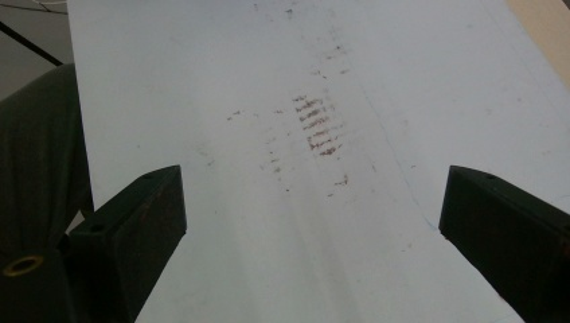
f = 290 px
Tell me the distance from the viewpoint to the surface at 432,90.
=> ~31.4 cm
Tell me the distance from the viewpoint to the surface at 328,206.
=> ~28.2 cm
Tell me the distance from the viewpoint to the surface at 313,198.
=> ~28.4 cm
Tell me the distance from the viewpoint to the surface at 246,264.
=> ~26.9 cm
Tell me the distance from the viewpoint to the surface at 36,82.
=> ~41.4 cm
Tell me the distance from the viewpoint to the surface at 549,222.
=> ~6.2 cm
